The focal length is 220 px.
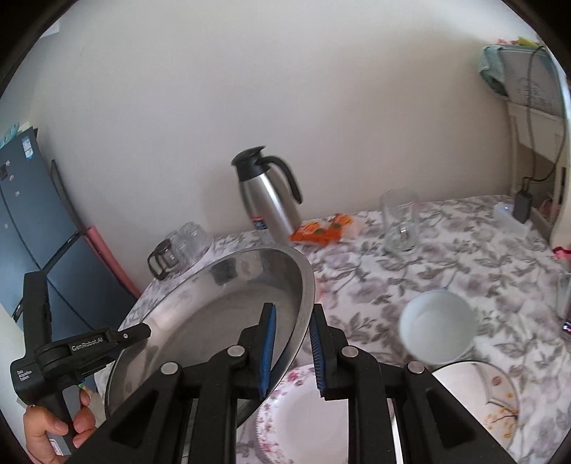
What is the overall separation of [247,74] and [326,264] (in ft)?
1.815

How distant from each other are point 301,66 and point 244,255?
0.525m

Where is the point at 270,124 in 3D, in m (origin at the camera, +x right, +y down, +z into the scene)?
(-0.054, -0.354, 0.537)

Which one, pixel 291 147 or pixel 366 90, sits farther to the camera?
pixel 291 147

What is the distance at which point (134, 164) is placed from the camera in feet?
2.406

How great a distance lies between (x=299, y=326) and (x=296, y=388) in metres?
0.236

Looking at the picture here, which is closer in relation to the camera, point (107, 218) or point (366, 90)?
point (366, 90)

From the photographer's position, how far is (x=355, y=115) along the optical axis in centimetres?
46.4

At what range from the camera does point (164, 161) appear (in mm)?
692

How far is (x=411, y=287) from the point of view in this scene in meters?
0.347

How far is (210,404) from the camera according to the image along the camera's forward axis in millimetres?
50

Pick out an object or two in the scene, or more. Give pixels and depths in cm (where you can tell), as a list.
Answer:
- white round bowl [439, 329]: 24.7 cm
- floral plate [303, 420]: 23.7 cm
- tall glass [399, 224]

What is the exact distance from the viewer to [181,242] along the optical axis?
0.692 meters

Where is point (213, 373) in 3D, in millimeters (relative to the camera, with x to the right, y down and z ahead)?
(-26, 41, 64)

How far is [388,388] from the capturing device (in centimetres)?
6.2

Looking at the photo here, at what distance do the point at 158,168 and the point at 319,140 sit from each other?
0.630 meters

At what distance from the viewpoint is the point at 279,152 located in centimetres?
58.2
